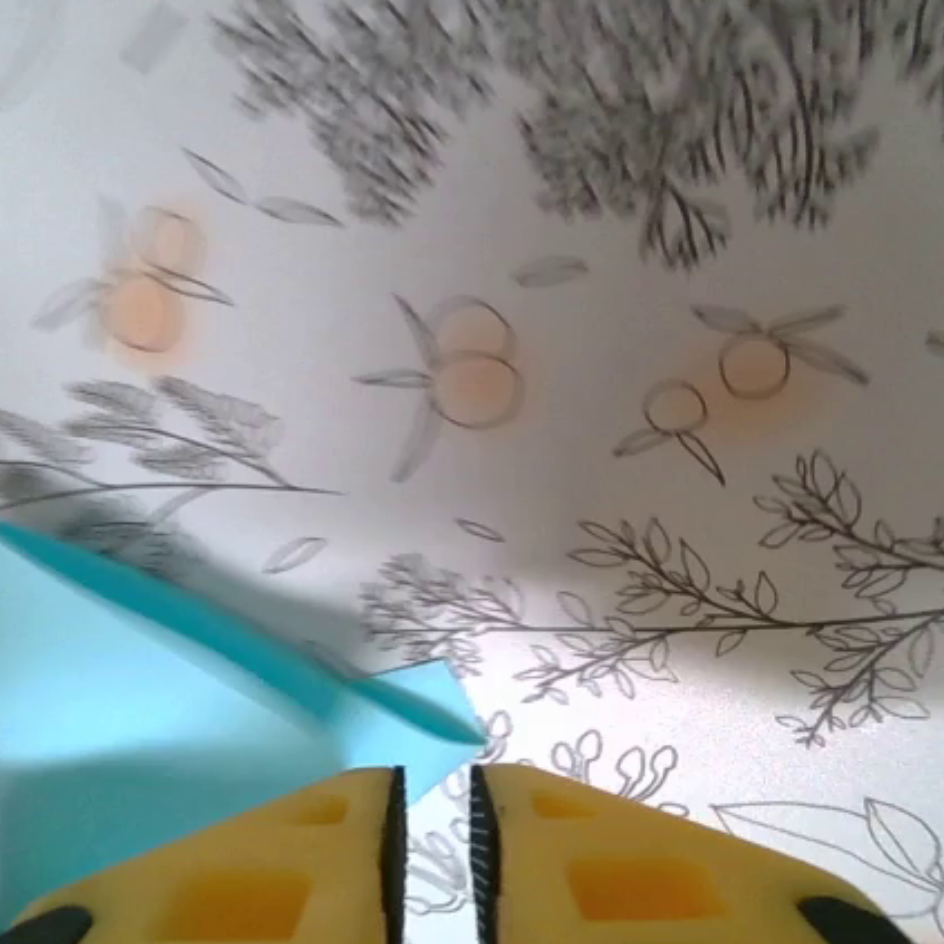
How far are you from the creased cyan-blue paper plane at (141, 717)? Measure from the fingertips. I need it in cm. Round it. Return JSON.
Answer: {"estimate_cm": 6}
